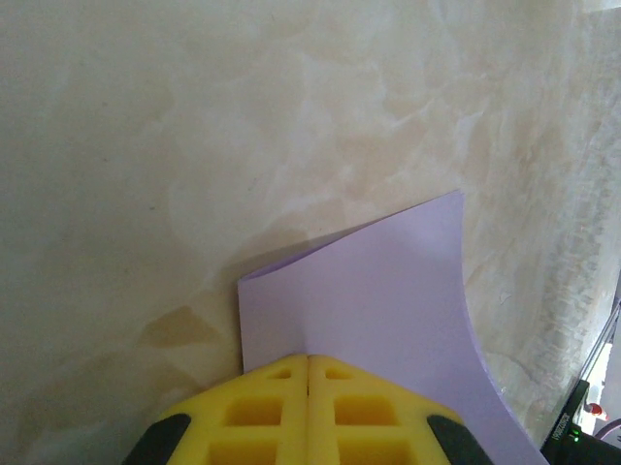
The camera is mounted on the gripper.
> From where the camera stands, is the point at (181,232) or the point at (586,327) closer?
the point at (181,232)
> From where the camera stands, is the point at (524,174) or the point at (412,156) closer?
the point at (412,156)
> From where the camera stands, is the point at (465,138) or the point at (565,112) closer?
the point at (465,138)
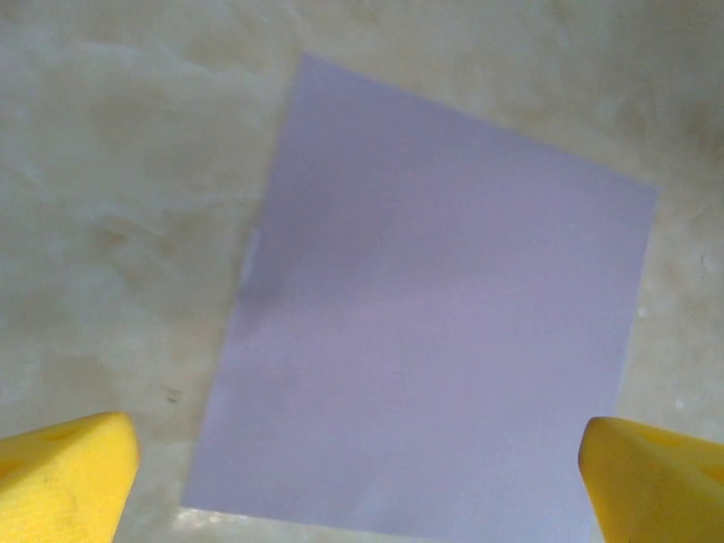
> From where the camera stands, is the point at (79,102) or the point at (479,28) closer?
the point at (79,102)
> From where the camera stands, is the point at (198,97) or the point at (80,509) closer?
the point at (80,509)
> From where the camera stands, is the point at (652,456) or the point at (175,221) closer?
the point at (652,456)
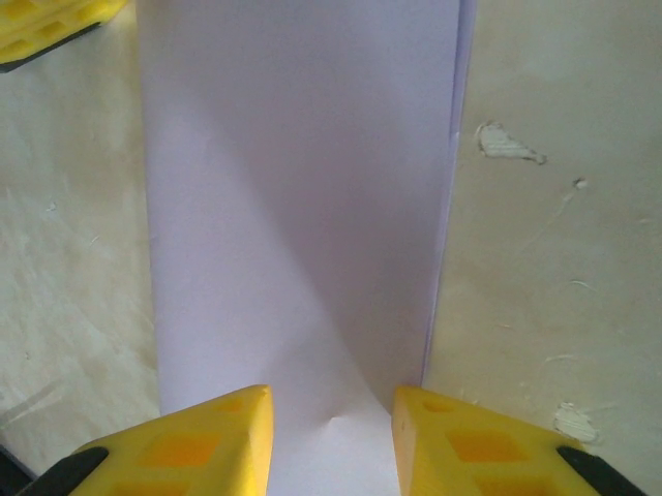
> From where the camera stands, is the point at (479,419) or the point at (334,221) closer?
the point at (479,419)
> From where the camera stands, is the point at (8,119) or the point at (142,152) closer?
the point at (142,152)
> From where the camera stands, is the point at (64,124) or the point at (494,330) closer?
the point at (494,330)
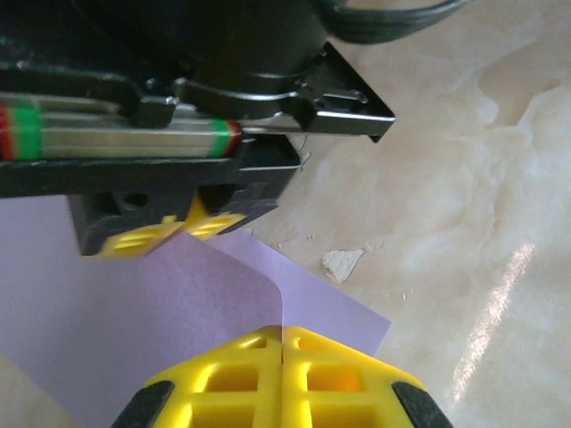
> From where the camera stands, is the point at (446,282) or the point at (335,367) closer?
the point at (335,367)
> From where the camera stands, is the point at (217,406) or the point at (375,251) closer?
the point at (217,406)
